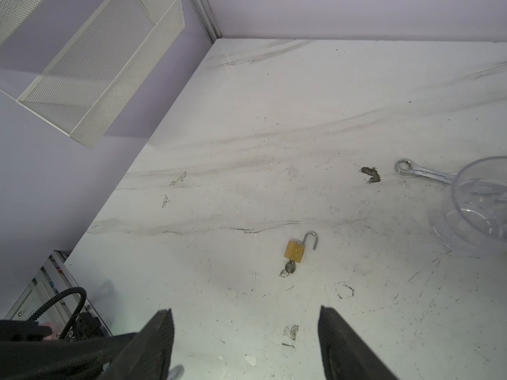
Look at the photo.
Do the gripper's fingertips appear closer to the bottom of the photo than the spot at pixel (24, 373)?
No.

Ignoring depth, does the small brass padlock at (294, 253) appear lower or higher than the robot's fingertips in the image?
In the image, the small brass padlock at (294, 253) appears higher than the robot's fingertips.

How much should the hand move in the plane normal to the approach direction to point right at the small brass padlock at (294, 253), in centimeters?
It's 8.0 centimeters to the right and 13.8 centimeters down in the gripper's frame.

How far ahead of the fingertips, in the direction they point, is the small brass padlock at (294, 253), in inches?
Looks like 7.7 inches.

